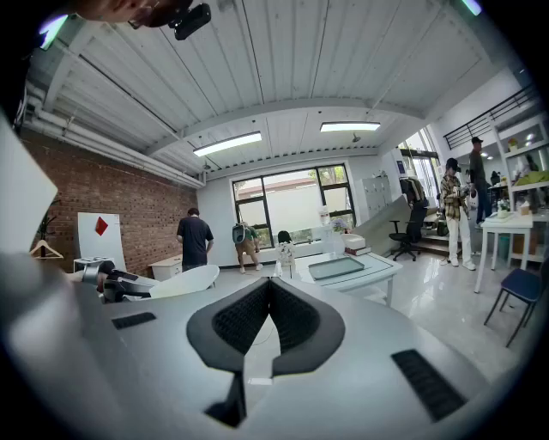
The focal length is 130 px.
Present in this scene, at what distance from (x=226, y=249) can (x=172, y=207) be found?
187.4cm

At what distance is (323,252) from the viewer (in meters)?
3.096

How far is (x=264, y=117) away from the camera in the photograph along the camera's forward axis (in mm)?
1675

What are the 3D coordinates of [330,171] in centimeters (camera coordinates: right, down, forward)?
(183.9, -138.6, 377.4)

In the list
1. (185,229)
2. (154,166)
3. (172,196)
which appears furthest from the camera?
(172,196)

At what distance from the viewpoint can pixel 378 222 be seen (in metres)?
2.621

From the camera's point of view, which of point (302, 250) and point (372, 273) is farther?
point (302, 250)

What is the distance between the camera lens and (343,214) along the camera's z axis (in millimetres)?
3681

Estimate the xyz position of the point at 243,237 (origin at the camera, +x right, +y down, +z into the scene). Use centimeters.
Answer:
(-70.2, 53.4, 305.4)

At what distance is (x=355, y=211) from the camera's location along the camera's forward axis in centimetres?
354.3

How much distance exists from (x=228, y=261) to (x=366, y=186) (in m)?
4.395

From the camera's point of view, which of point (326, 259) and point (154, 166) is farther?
point (154, 166)

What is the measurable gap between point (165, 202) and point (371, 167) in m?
5.723

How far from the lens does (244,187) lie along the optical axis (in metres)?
3.987

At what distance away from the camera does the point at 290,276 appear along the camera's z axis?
2.734 ft

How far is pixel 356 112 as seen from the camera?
1.801 m

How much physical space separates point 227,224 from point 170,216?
1.569 meters

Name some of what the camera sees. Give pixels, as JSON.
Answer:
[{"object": "plate", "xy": [177, 282]}]
